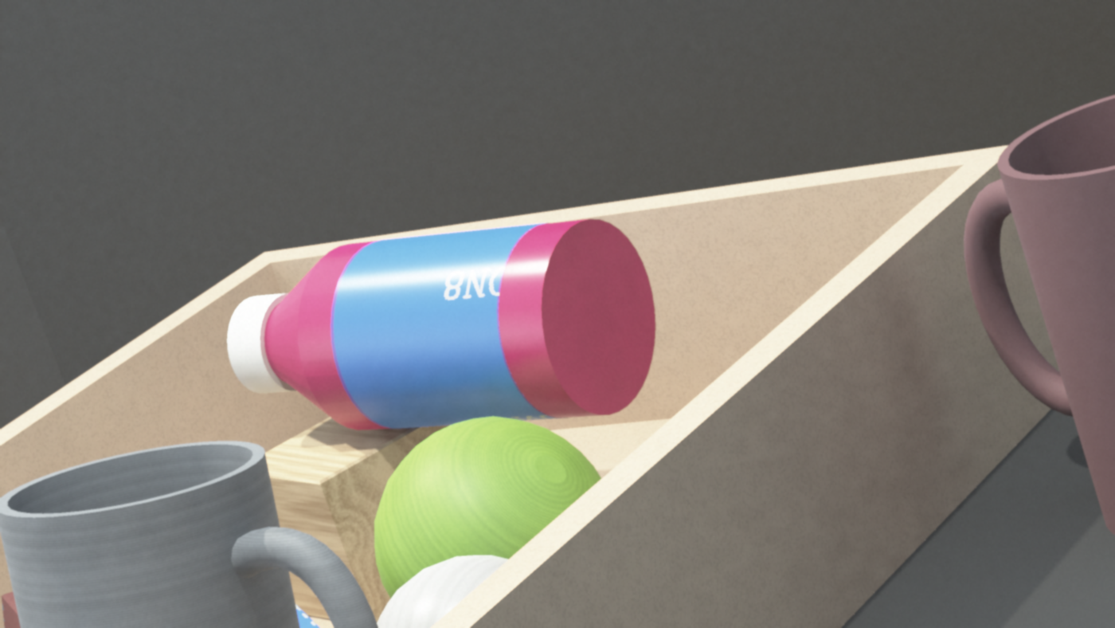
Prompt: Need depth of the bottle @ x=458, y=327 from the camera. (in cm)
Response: 98.2 centimetres from the camera.

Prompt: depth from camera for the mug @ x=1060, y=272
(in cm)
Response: 88.9 centimetres from the camera.

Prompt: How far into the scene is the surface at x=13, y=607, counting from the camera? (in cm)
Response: Somewhere near 95.7 centimetres.

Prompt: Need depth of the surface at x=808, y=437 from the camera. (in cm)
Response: About 91.9 centimetres.

